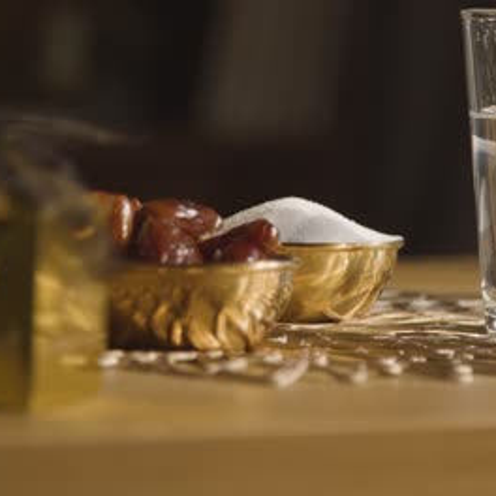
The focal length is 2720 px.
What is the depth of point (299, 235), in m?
0.926
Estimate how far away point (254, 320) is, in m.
0.852
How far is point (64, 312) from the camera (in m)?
0.752
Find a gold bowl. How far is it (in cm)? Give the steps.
Pixel: (198, 305)
Edge pixels: (109, 316), (290, 294)
Size in the image = √((290 - 109)² + (316 - 294)²) = 182 px
Actual size ≈ 5.7 cm
Distance = focal length × actual size / size in the image = 2720 × 5.7 / 182 = 85.2 cm
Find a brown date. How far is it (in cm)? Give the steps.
Pixel: (181, 215)
Edge pixels: (139, 209), (220, 222)
Size in the image = √((220 - 139)² + (222 - 209)²) = 82 px
Actual size ≈ 2.7 cm
Distance = focal length × actual size / size in the image = 2720 × 2.7 / 82 = 89.6 cm
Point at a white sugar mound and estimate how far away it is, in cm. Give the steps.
Pixel: (307, 222)
Edge pixels: (226, 218), (401, 237)
Size in the image = √((401 - 226)² + (237 - 218)²) = 176 px
Actual size ≈ 6.0 cm
Distance = focal length × actual size / size in the image = 2720 × 6.0 / 176 = 92.7 cm
